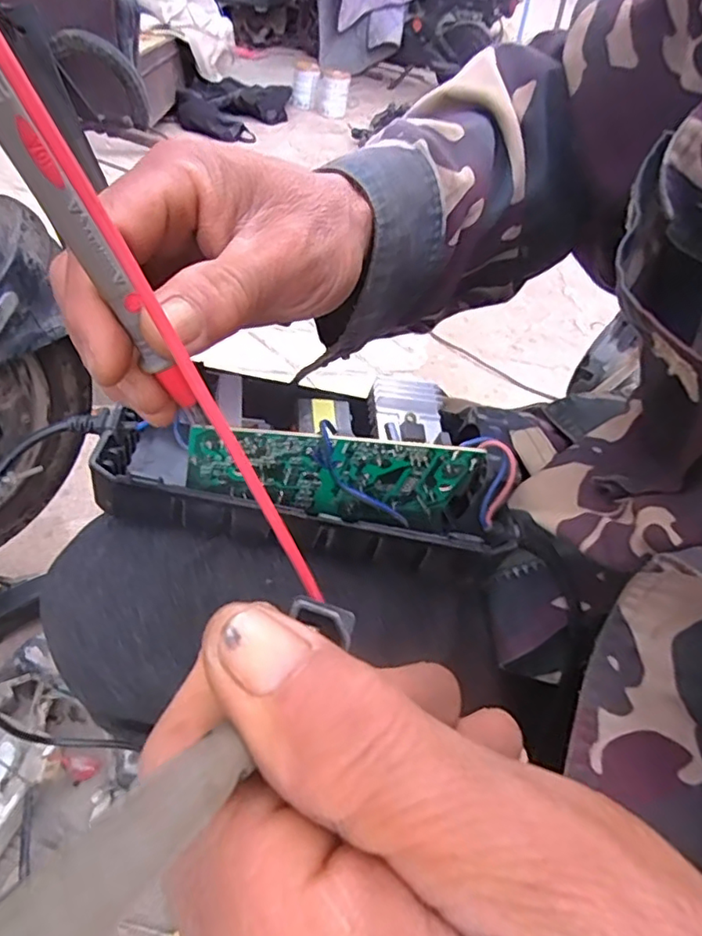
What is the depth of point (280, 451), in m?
0.231
